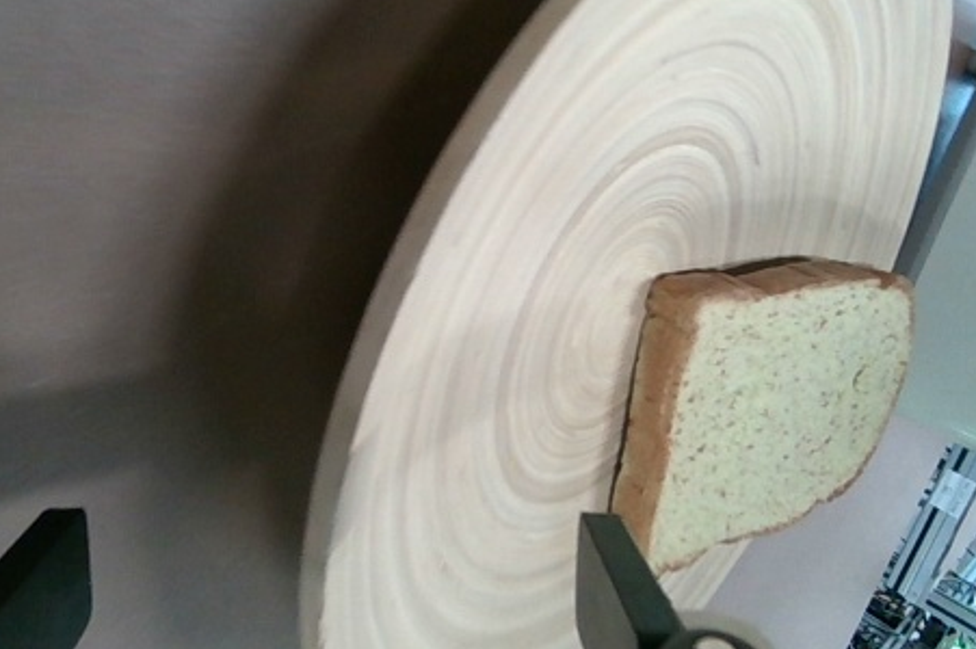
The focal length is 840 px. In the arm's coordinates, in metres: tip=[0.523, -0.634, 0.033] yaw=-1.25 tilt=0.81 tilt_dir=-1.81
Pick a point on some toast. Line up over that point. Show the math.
Toast: pixel (769, 407)
Spot straight below the gripper: (332, 562)
Error right in the picture ≈ 0.174 m
Error up in the picture ≈ -0.048 m, after correcting for the viewing angle (in raw pixels, the point is above the landing spot)
Picture right, in the arm's axes = (cos(yaw), sin(yaw)) = (cos(-1.25), sin(-1.25)) = (0.315, -0.949)
Picture up, in the arm's axes = (-sin(yaw), cos(yaw)) = (0.949, 0.315)
Move = error right × picture right + error up × picture up = 0.174 × (0.315, -0.949) + (-0.048) × (0.949, 0.315) = (0.009, -0.180) m
Target = tip + move = (0.523, -0.634) + (0.009, -0.180) = (0.532, -0.814) m
Distance to move = √(0.009² + (-0.180)²) = 0.180 m
Lined up before the move (within 0.02 m)? 0.180 ≥ 0.02, so no
